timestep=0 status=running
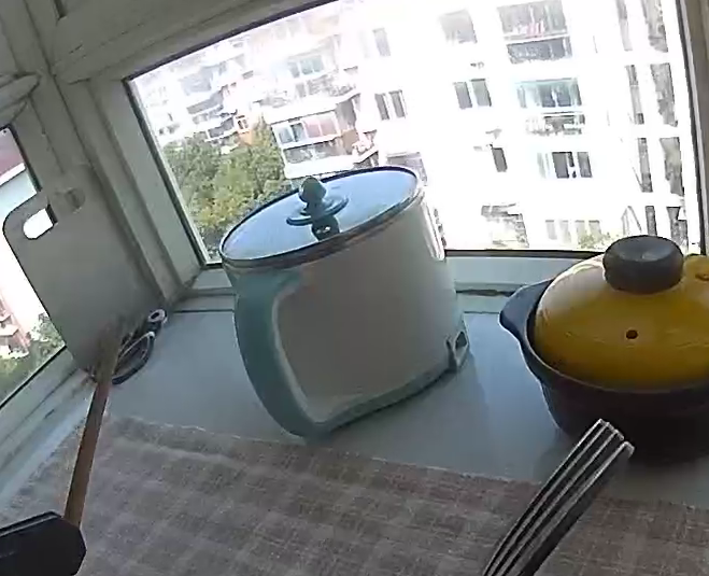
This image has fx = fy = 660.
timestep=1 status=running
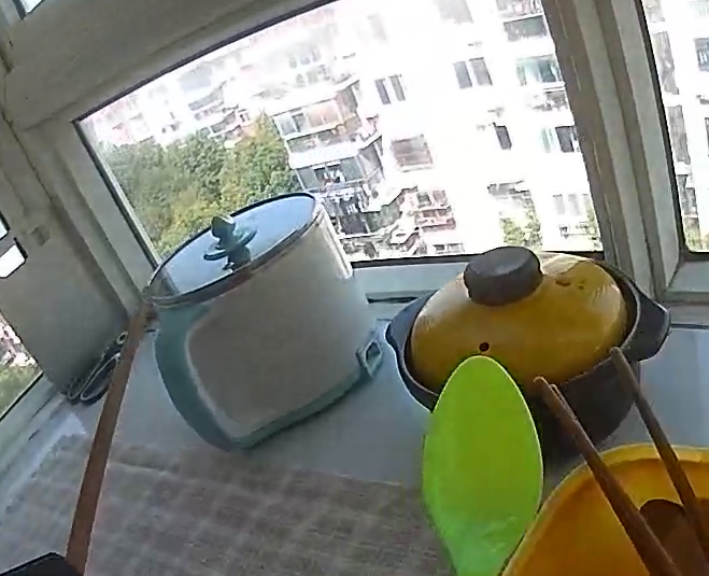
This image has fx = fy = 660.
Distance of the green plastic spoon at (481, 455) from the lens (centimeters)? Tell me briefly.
It's roughly 12.5 centimetres from the lens.
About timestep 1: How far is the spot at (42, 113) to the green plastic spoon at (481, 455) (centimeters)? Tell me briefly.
I'd say 81.4 centimetres.
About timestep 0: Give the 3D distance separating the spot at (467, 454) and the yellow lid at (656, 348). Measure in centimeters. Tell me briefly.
Just about 16.0 centimetres.
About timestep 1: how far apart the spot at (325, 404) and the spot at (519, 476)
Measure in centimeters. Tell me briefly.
Roughly 44.8 centimetres in a straight line.
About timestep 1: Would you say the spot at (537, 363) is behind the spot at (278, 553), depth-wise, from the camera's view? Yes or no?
no
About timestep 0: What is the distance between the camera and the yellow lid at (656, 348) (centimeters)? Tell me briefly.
Its depth is about 33.8 centimetres.
